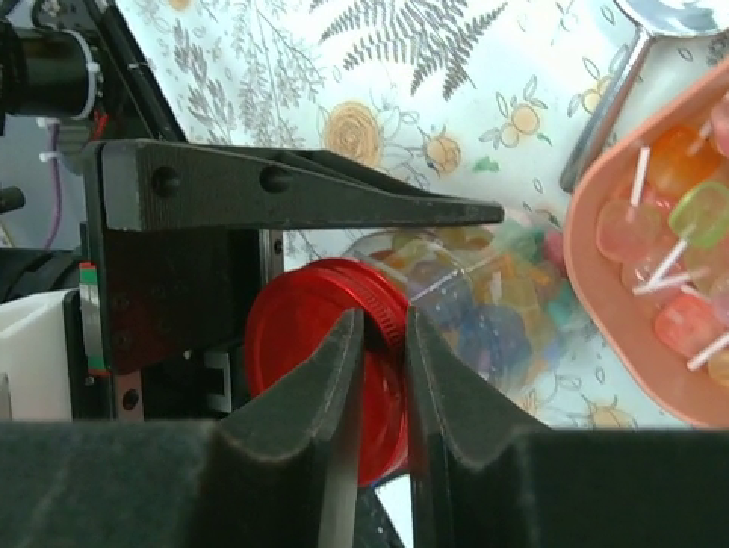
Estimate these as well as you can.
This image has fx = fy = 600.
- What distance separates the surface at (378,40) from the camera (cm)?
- approx. 28.6 cm
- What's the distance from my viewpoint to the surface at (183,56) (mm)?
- approx. 388 mm
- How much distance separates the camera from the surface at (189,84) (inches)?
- approx. 15.3 in
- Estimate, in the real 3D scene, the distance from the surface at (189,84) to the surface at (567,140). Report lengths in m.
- approx. 0.260 m
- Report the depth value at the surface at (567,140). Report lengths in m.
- approx. 0.236 m
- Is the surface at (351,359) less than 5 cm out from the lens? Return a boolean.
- false
